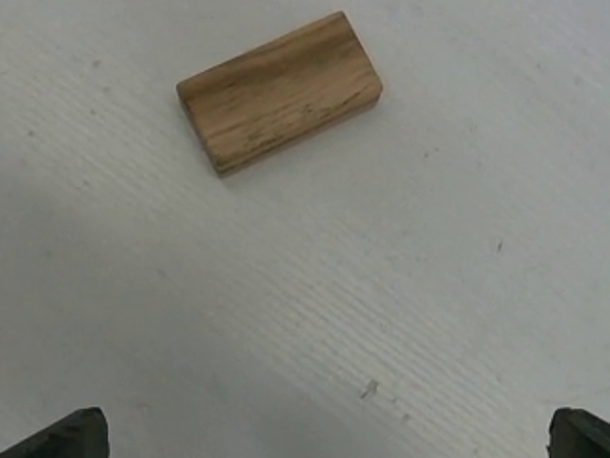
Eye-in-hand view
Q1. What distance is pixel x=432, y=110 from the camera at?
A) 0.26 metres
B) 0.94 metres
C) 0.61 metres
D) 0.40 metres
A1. A

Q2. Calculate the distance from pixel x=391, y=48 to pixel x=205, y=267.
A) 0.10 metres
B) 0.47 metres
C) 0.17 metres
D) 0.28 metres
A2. A

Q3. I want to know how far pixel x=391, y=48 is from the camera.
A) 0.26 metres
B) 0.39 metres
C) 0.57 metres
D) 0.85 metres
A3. A

